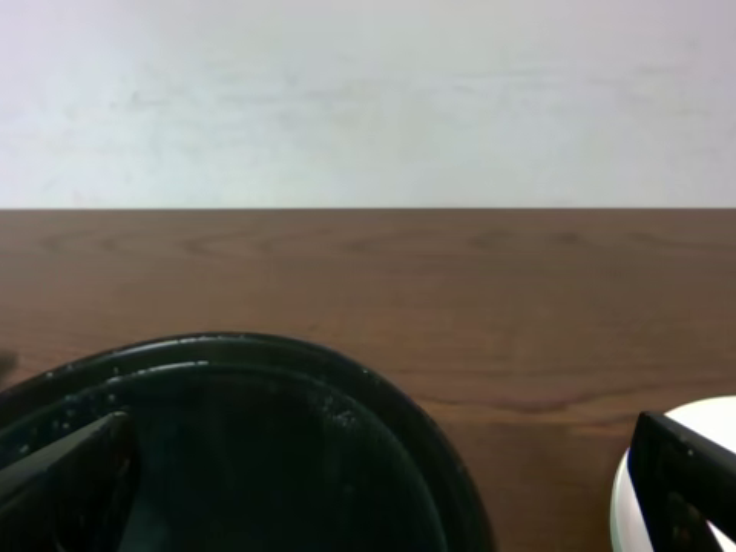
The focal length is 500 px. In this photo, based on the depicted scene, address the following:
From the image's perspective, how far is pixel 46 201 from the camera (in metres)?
0.714

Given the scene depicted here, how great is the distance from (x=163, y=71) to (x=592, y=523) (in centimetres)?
61.4

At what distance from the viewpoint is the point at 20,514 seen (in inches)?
2.46

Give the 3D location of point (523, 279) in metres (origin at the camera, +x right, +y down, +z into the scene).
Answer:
(0.141, 0.004, 0.449)

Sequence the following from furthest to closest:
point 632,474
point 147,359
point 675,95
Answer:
1. point 675,95
2. point 147,359
3. point 632,474

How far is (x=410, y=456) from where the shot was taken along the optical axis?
28.1 centimetres

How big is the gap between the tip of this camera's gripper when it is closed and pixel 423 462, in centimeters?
19.5

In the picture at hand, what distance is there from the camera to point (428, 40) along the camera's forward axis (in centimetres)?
51.7

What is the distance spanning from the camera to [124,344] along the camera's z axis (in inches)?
16.51

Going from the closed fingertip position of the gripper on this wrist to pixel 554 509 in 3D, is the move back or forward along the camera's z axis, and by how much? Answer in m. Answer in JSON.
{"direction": "forward", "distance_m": 0.160}

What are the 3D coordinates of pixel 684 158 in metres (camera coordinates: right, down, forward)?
(0.339, -0.125, 0.522)

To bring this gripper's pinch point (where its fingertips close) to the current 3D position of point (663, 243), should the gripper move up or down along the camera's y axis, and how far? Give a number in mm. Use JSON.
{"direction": "up", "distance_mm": 67}

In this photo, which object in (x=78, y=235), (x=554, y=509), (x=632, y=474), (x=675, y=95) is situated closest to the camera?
(x=632, y=474)

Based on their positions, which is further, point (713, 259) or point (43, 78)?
point (43, 78)

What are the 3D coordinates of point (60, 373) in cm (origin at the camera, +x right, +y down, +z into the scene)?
(-22.1, 7.0, 35.8)

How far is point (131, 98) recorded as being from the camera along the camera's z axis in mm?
612

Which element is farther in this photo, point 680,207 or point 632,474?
point 680,207

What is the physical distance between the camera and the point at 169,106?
608mm

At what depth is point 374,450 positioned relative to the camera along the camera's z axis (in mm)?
292

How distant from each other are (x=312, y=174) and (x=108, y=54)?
0.278 meters

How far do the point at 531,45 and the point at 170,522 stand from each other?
1.678 ft

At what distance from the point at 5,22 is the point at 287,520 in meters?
0.673

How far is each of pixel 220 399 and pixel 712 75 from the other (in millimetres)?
541

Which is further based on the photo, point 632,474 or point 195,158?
point 195,158

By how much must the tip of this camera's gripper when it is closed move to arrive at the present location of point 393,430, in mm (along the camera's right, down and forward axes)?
(14, 58, 203)

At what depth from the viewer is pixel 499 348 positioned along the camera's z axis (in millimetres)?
369

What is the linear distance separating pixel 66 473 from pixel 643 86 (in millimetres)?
577
